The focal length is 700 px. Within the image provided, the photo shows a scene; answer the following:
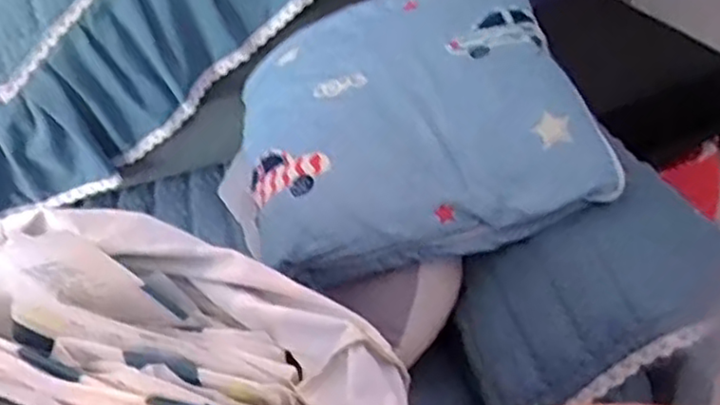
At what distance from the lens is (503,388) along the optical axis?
626 millimetres

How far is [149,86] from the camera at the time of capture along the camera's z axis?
832 mm

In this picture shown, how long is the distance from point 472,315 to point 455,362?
0.05 m

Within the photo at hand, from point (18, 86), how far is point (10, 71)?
1.7 cm

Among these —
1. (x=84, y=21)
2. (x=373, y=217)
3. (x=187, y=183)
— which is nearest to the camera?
(x=373, y=217)

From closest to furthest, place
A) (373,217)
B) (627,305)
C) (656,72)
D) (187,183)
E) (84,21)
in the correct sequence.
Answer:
(627,305) < (373,217) < (84,21) < (187,183) < (656,72)

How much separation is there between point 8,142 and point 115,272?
0.44m

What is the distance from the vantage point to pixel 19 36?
775 mm

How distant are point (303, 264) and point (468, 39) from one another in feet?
0.91

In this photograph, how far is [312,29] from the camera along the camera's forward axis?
0.77m

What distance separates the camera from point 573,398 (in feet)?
1.96

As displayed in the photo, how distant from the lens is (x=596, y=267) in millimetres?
585

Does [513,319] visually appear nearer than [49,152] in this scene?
Yes

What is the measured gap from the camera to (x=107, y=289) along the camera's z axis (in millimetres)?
471

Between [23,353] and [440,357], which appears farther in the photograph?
[440,357]

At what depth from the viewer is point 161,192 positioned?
3.101ft

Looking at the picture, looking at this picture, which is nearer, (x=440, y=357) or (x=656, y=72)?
(x=440, y=357)

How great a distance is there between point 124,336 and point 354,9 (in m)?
0.46

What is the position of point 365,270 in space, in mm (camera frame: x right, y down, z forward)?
(5, 63, 647)

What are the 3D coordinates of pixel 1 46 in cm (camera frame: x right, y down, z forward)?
(-39.0, -17.0, 77.6)

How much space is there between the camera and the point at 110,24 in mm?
796

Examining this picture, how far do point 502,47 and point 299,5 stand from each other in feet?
0.85

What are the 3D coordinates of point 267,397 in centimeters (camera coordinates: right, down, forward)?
(-6.1, 12.9, 46.3)
